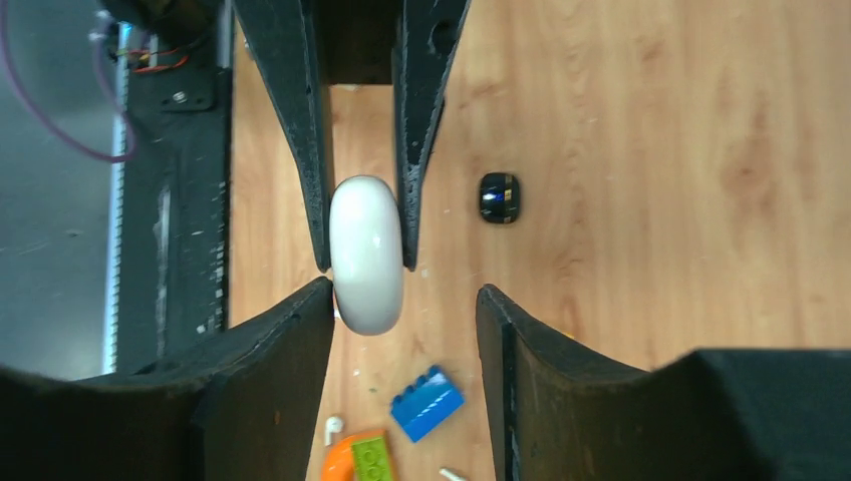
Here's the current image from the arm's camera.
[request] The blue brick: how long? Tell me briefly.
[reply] About 2.5 in, I think.
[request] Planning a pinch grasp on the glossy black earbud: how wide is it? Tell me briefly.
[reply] Maybe 1.6 in.
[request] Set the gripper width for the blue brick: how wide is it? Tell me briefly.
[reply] Approximately 1.7 in.
